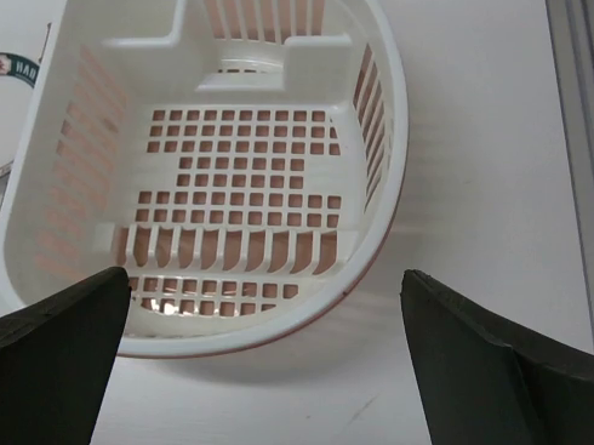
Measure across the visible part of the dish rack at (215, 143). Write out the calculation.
Real size ≈ 32.7 cm
Opposite edges: (33, 99), (397, 200)
Size in pixels = √((397 − 33)² + (200 − 99)²) = 378 px
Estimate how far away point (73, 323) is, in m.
0.111
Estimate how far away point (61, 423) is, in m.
0.105
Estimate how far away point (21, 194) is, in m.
0.398
